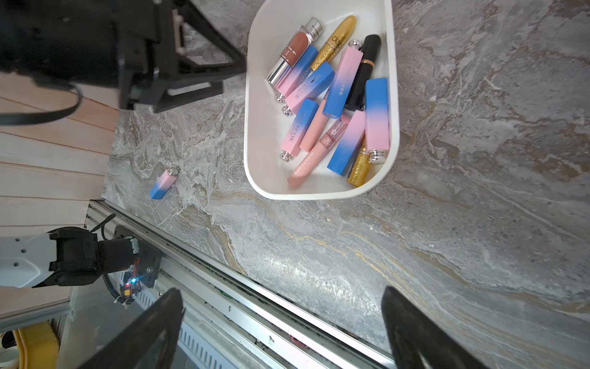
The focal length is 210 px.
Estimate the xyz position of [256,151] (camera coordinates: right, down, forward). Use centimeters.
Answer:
(-3.6, -3.6, 26.4)

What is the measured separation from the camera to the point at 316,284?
0.841ft

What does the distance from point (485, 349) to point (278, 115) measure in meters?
0.320

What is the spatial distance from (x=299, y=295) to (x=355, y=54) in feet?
0.921

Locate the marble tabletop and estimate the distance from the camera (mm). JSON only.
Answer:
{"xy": [447, 160], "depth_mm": 206}

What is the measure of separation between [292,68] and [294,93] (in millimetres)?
35

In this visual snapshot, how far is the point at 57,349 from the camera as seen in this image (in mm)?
608

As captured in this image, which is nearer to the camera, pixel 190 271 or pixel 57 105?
pixel 190 271

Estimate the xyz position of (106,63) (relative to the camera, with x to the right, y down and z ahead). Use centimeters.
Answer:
(-12.7, -7.9, 14.8)

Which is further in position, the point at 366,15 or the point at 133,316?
the point at 133,316

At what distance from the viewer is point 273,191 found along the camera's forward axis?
0.794 ft

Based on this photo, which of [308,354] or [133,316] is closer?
[308,354]

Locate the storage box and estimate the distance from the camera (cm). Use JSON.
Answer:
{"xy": [255, 144], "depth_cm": 26.6}

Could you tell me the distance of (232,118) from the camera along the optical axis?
369 millimetres

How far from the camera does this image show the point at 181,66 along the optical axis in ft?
0.512

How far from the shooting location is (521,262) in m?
0.174

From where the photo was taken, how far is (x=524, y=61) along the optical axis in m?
0.187

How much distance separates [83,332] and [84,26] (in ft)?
2.481

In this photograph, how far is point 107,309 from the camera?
0.503 m
